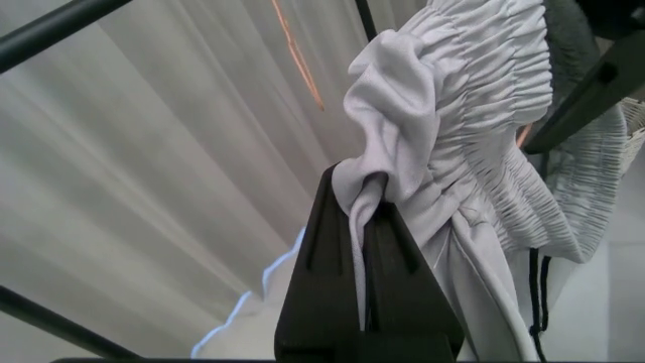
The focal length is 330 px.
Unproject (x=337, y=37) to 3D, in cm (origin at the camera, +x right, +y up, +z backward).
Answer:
(6.9, 59.3, -132.8)

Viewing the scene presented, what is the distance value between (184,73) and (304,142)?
531 mm

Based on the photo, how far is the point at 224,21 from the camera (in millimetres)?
1045

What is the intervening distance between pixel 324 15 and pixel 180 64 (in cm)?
59.1

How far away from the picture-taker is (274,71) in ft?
3.900

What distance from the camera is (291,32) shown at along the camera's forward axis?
47.29 inches

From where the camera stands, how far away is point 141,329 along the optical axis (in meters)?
1.165

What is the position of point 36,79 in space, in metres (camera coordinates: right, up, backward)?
(-0.699, 0.258, -0.799)

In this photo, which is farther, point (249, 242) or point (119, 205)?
point (249, 242)

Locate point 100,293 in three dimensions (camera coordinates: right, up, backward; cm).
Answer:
(-70.9, -35.7, -104.6)

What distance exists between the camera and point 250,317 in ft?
4.443

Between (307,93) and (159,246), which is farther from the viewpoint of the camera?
(307,93)

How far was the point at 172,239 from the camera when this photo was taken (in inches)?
45.05

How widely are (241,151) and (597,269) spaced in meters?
1.205

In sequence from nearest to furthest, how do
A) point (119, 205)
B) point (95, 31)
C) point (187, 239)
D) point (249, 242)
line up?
point (95, 31) → point (119, 205) → point (187, 239) → point (249, 242)

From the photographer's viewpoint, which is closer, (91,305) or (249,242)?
(91,305)

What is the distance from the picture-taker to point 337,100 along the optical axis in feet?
4.660

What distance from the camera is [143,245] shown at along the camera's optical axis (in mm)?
1083

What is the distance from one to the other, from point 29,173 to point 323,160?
3.255 ft

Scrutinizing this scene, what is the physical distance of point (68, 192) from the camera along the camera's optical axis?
90.8cm

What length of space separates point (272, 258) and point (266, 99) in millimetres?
697

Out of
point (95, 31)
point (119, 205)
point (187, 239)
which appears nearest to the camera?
point (95, 31)

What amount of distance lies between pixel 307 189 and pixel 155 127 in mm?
670
